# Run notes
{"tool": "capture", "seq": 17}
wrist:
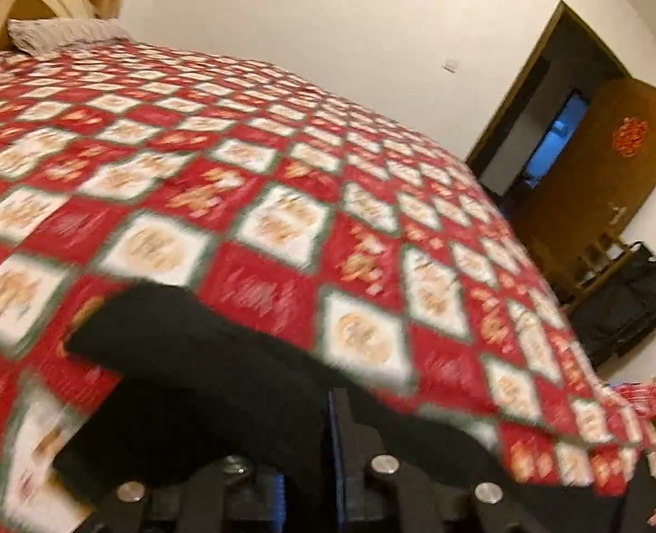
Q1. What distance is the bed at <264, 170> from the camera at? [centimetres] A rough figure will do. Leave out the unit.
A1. 44

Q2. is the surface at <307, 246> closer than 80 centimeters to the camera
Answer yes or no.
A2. Yes.

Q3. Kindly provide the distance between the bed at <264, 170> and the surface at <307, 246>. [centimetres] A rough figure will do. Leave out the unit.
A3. 15

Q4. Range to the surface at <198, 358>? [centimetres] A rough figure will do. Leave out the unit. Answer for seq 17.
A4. 16

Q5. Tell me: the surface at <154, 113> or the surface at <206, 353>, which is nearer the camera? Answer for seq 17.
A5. surface at <206, 353>

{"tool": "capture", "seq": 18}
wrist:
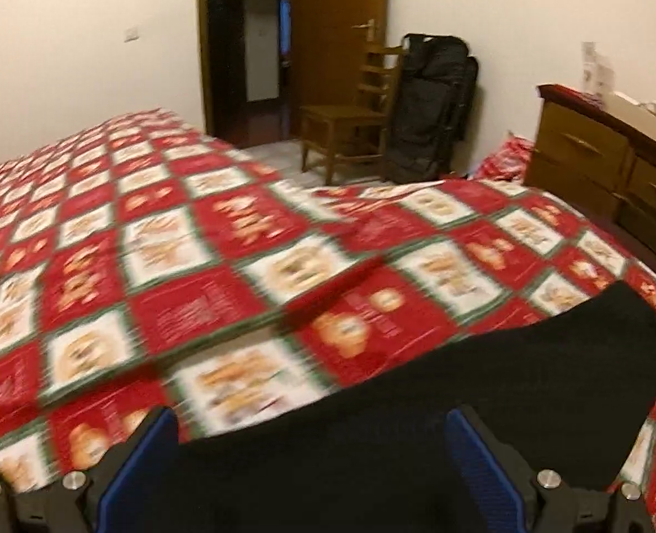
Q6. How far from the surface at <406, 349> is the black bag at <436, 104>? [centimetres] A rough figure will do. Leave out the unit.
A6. 168

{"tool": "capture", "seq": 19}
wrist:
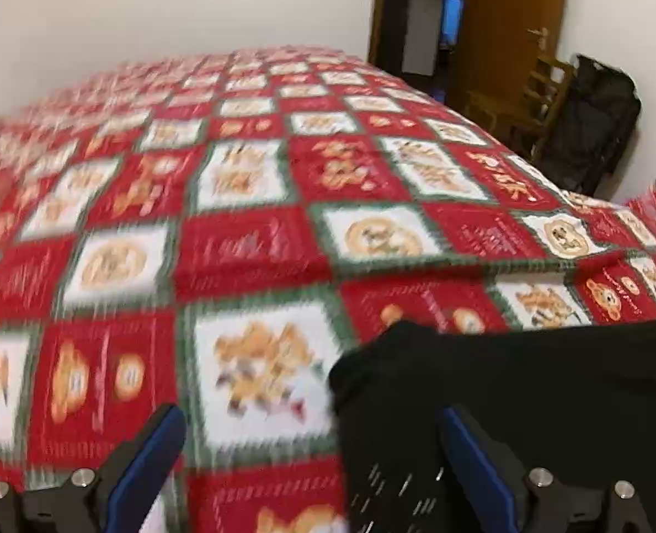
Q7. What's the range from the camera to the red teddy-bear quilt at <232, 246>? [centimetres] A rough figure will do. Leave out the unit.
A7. 23

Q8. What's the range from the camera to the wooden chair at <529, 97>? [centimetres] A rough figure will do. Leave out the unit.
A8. 162

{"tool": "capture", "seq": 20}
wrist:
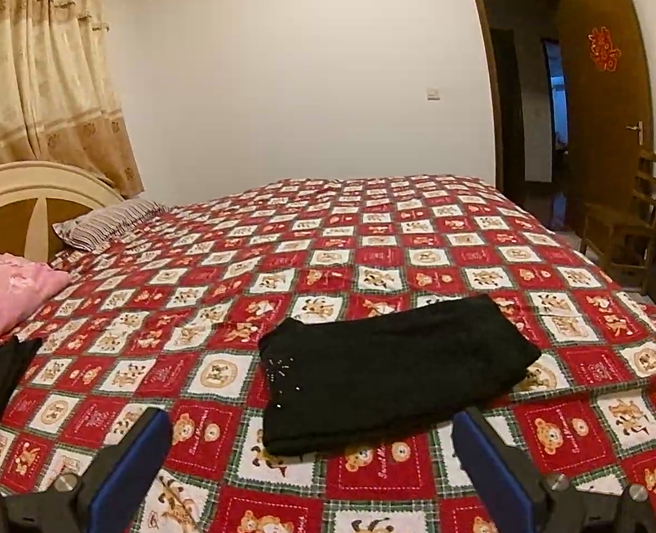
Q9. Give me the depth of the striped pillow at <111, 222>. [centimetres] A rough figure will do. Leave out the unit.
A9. 139

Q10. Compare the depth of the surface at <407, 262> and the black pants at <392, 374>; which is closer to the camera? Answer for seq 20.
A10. black pants at <392, 374>

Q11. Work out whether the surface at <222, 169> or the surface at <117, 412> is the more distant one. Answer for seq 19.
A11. surface at <222, 169>

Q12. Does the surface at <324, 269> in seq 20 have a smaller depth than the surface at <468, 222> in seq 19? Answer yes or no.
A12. No.

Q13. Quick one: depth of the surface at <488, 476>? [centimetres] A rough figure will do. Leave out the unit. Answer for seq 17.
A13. 20

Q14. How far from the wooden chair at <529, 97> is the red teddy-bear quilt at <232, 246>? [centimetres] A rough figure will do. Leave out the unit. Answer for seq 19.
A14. 219

